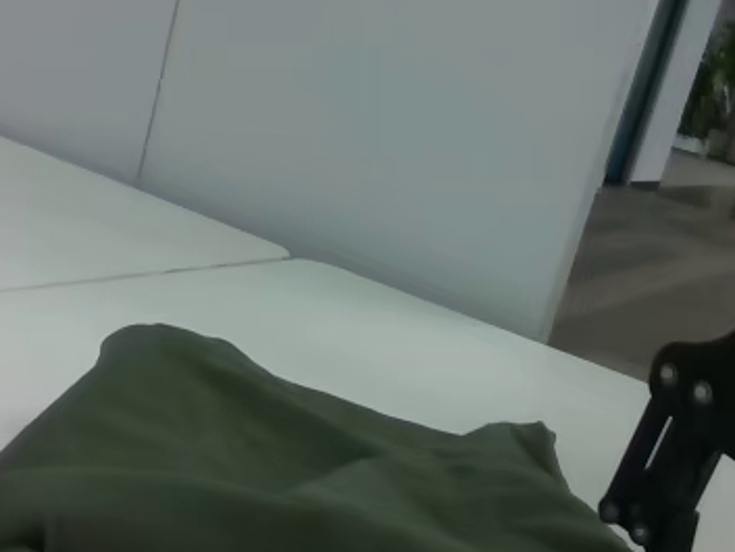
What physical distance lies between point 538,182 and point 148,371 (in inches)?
20.20

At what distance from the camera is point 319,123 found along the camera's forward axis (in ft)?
3.396

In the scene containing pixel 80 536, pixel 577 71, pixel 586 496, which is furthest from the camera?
pixel 577 71

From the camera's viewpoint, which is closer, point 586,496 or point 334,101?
point 586,496

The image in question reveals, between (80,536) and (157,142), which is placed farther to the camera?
(157,142)

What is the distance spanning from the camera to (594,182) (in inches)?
37.66

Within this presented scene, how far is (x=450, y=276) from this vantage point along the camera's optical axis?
3.283 feet

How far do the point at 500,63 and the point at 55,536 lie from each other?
2.242 ft

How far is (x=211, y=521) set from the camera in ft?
1.154

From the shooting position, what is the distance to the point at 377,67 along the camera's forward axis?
1.008 m

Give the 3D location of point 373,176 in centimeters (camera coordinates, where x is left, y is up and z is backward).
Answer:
(-0.5, 8.0, -102.0)

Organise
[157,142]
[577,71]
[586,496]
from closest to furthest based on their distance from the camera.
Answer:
1. [586,496]
2. [577,71]
3. [157,142]

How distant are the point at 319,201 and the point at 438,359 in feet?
0.878

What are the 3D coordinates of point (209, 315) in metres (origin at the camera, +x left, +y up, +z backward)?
(0.097, -0.024, -0.774)

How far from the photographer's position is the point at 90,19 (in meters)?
1.117

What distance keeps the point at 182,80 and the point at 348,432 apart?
63.0cm

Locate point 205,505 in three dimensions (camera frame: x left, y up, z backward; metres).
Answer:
(0.046, -0.065, -0.354)

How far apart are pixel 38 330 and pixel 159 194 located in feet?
1.505

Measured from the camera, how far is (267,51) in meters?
1.048

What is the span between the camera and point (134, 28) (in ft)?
3.607

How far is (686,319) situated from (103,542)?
4.585 m

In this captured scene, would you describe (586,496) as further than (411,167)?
No

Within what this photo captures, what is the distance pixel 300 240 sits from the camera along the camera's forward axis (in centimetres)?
105.5
